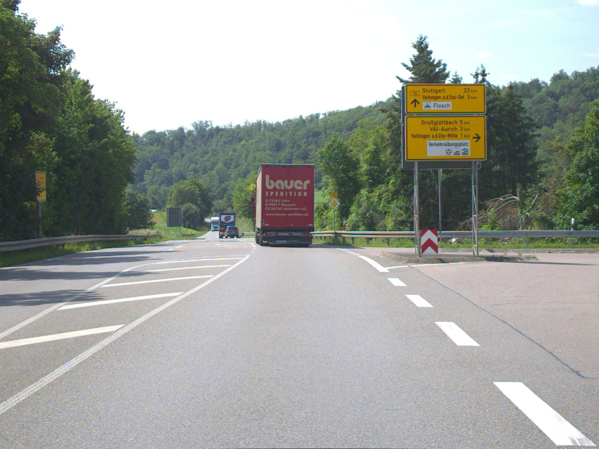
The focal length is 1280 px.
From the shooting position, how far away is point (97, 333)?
15318 millimetres

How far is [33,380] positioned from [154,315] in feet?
21.5

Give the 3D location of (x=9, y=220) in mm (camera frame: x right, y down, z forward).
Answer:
(-10366, -130, 45980)

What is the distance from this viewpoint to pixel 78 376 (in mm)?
11333

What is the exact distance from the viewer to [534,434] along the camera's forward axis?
8582 mm

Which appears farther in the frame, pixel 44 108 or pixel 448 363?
pixel 44 108

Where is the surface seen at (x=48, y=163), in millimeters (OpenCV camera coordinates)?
(-12811, -3106, 65488)

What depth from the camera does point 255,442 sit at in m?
8.28

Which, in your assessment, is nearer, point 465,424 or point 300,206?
point 465,424

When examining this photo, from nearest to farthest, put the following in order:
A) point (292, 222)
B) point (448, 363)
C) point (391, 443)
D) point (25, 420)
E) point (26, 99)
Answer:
point (391, 443) < point (25, 420) < point (448, 363) < point (26, 99) < point (292, 222)

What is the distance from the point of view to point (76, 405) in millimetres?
9634

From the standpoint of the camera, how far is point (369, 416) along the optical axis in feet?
30.4

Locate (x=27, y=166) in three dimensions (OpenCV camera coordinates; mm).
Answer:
(-11378, -2426, 53814)

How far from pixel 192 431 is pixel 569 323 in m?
9.61

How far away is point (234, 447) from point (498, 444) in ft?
5.61

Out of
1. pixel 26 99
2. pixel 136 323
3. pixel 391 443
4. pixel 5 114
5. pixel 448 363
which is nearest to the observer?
pixel 391 443

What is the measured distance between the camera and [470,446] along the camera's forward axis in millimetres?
8135

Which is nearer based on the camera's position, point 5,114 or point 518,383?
point 518,383

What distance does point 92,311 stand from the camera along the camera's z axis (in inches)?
737

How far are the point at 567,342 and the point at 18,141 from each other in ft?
136

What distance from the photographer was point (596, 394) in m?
10.5

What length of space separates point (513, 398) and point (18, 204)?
4515 centimetres

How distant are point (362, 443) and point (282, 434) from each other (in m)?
0.60
